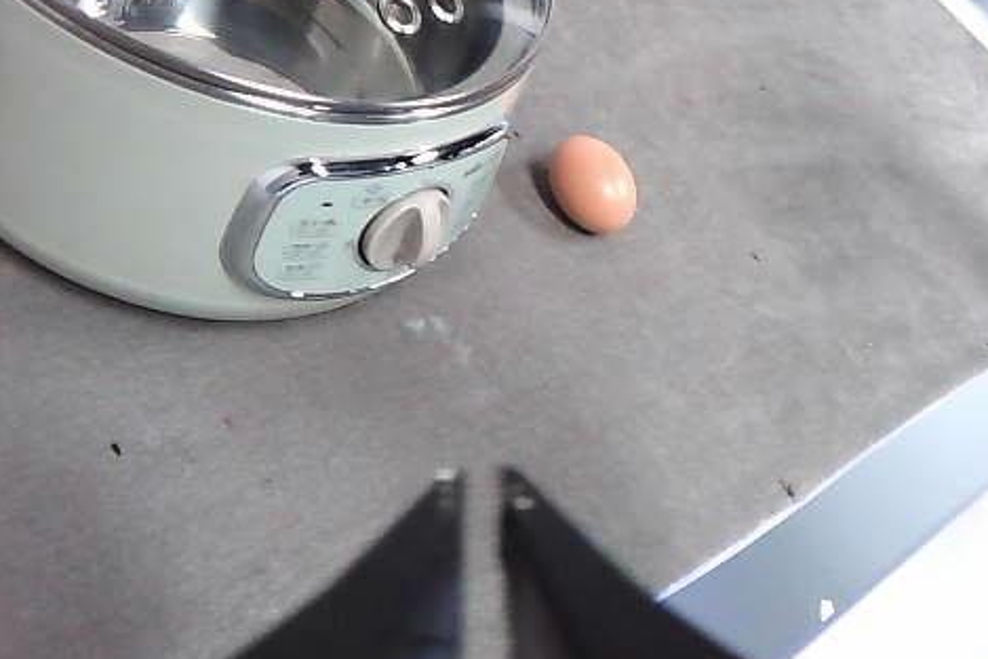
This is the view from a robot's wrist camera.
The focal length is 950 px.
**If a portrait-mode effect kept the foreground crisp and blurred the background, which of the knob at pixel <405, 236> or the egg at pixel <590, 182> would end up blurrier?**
the egg

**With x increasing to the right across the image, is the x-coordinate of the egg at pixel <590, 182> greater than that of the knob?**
yes

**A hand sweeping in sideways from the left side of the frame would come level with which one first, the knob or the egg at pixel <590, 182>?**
the knob

